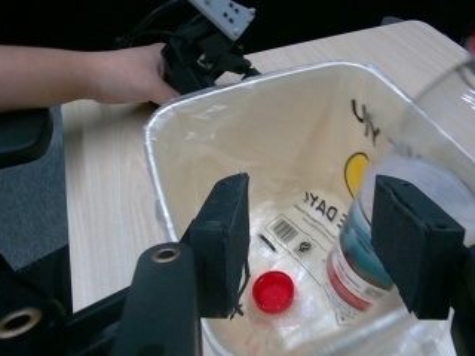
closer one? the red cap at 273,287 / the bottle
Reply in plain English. The closer one is the bottle.
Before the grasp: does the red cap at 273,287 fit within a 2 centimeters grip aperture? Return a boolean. False
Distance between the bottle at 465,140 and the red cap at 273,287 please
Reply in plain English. Close to 18.5 centimeters.
